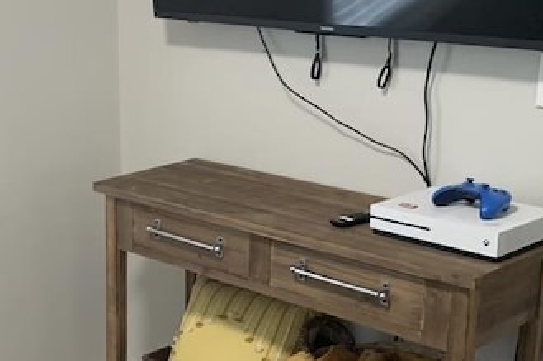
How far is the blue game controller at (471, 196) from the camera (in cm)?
228.9
